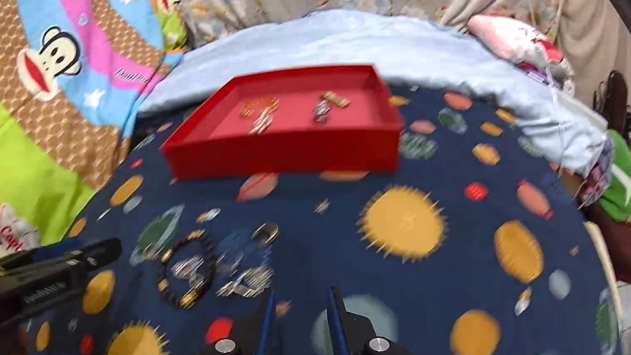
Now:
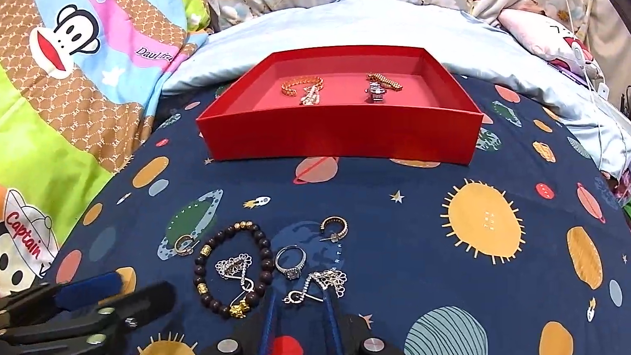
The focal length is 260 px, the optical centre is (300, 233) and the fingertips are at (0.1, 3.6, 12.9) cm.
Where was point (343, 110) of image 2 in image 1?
[284, 135]
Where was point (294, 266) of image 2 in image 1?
[231, 266]
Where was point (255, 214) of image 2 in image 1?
[206, 226]
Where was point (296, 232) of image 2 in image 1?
[236, 238]
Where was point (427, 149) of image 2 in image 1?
[354, 162]
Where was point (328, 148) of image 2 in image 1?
[272, 166]
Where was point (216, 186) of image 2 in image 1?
[178, 203]
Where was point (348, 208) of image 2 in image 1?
[281, 217]
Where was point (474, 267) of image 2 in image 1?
[386, 265]
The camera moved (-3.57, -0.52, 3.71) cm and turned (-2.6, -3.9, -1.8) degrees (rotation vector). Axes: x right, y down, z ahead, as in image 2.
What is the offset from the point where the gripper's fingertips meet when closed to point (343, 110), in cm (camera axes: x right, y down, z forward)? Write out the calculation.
Match in image 1: (284, 135)
Lens distortion: too large to triangulate
Estimated depth ≈ 17.3 cm
Right of the camera ≈ 3.1 cm
Down from the camera ≈ -9.0 cm
From the fingertips = (right, down, depth) − fingertips = (3.1, -9.0, 17.3) − (0.1, 3.6, 12.9) = (3.0, -12.6, 4.4) cm
Would closing now pinch that exact spot? no
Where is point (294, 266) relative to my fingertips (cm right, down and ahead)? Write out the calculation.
Match in image 1: (231, 266)
Lens distortion: small
With the camera's turn undone = (231, 266) rotated by (2.6, 3.9, 1.8) degrees = (249, 252)
Disparity in x = 249 − 294 = -45 px
Pixels from centre = 249 − 300 = -51 px
Depth = (focal length × move right − pixels from centre × move ahead) ÷ disparity = (260 × (-3.57) − (-51) × 3.71) ÷ (-45) = (-928.2 − (-189.21)) ÷ (-45) = -738.99 ÷ (-45) = 16.4 cm
Right of the camera = (x − centre x) × depth ÷ focal length = (294 − 300) × 16.4 ÷ 260 = -0.4 cm
Down from the camera = (y − centre y) × depth ÷ focal length = (266 − 233) × 16.4 ÷ 260 = 2.1 cm
From the fingertips = (right, down, depth) − fingertips = (-0.4, 2.1, 16.4) − (0.1, 3.6, 12.9) = (-0.5, -1.5, 3.5) cm
Would closing now pinch that exact spot? no
